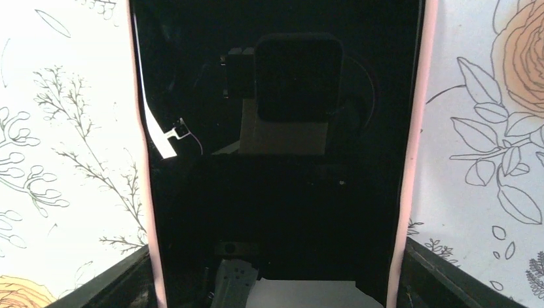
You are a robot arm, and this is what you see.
[INFO] the point at [253, 226] observed depth: 9 centimeters
[INFO] the point at [168, 167] z distance from camera: 8 centimeters
[INFO] the point at [290, 284] depth (from camera): 9 centimeters
[INFO] point-to-point distance the point at [209, 223]–the point at [290, 284]: 3 centimeters
[INFO] distance between the point at [247, 291] and the point at [168, 167]: 5 centimeters
[INFO] range to the point at [209, 223]: 9 centimeters
